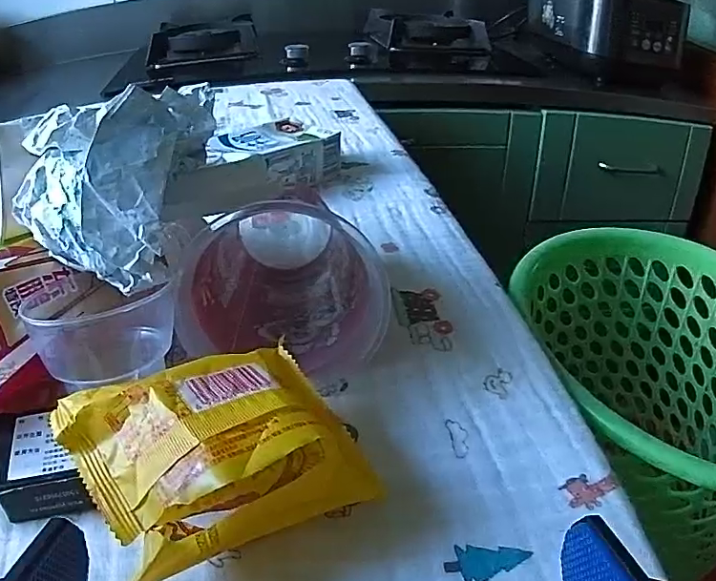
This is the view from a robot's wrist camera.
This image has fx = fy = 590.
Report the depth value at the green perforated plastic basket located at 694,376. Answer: The green perforated plastic basket located at 694,376 sits about 46.5 centimetres away.
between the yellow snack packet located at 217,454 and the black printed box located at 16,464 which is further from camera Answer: The black printed box, by depth.
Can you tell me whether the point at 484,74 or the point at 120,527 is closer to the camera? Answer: Looks like the point at 120,527.
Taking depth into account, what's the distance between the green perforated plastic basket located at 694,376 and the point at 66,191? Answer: Approximately 50.2 centimetres.
